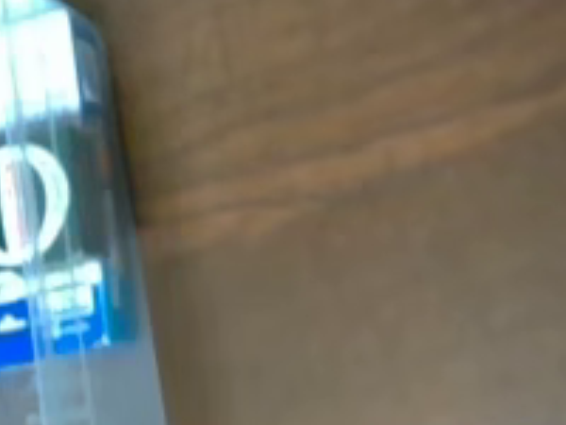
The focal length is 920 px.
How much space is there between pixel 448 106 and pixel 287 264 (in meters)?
0.11

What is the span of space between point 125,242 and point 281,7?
142mm

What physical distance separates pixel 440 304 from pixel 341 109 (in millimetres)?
108

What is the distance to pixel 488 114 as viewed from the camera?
0.42m

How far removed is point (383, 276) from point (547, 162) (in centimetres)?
9.3

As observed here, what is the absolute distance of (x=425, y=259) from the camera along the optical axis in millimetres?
426

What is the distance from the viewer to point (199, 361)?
464 millimetres

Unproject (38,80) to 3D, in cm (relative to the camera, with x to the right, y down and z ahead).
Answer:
(-11.4, -6.3, 46.2)

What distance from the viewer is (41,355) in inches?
16.21

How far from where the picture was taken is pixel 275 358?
1.471 ft

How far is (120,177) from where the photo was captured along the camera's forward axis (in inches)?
19.27

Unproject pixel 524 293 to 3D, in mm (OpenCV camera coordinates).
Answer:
(110, 37, 406)

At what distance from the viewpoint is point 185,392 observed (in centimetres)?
46.4

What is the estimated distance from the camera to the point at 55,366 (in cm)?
42.0

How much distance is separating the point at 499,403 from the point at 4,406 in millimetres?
255

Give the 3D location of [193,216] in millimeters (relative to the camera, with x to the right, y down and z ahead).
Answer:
(-43, 2, 476)

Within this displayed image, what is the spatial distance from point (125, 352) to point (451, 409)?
0.16 metres

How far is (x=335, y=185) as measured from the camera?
0.45 metres
